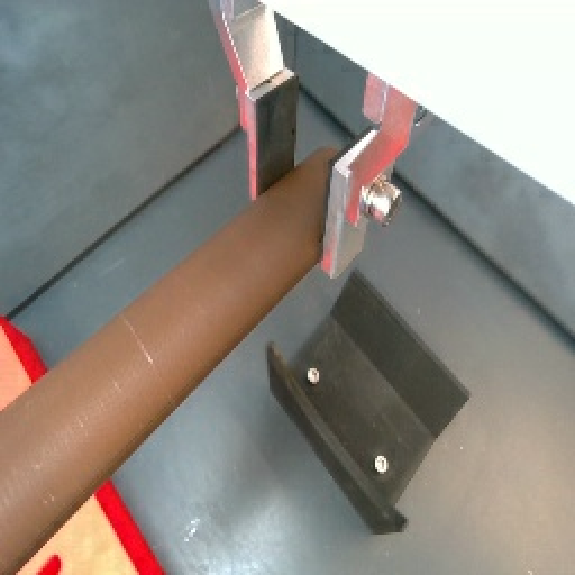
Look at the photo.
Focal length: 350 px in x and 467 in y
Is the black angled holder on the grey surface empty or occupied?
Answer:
The black holder is empty.
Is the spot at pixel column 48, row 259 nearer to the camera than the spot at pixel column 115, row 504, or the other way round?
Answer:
the spot at pixel column 115, row 504
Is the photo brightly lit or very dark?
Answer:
Brightly lit
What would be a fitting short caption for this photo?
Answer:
Gripper holding a brown cylindrical rod
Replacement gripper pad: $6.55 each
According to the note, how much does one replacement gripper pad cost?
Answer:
One replacement gripper pad costs $6.55.
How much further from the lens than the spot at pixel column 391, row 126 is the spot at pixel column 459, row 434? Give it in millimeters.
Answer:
approx. 184 millimeters
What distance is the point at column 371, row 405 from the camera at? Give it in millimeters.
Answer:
approx. 298 millimeters
